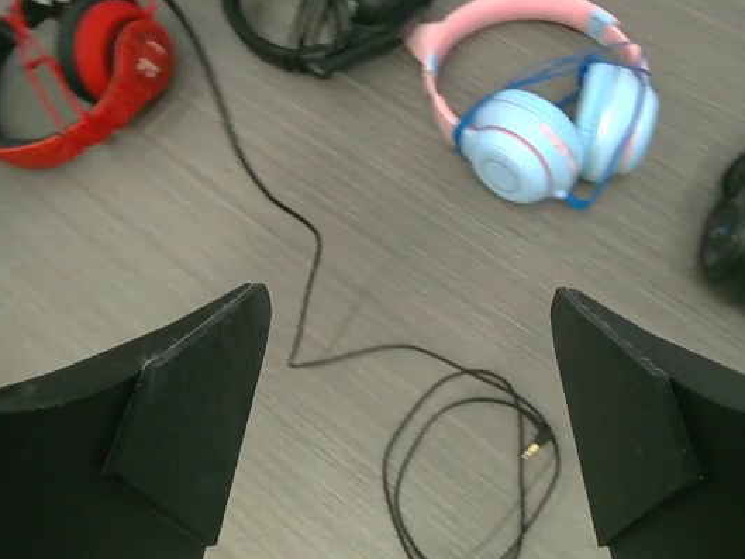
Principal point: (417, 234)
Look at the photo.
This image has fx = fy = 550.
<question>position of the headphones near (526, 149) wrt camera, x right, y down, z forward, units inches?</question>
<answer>[3.0, -2.3, 15.1]</answer>
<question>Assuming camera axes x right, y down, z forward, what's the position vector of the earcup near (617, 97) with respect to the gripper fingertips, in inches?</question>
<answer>[5.7, -4.5, 9.5]</answer>
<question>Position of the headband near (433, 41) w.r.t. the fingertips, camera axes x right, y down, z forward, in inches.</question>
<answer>[0.6, -7.2, 12.6]</answer>
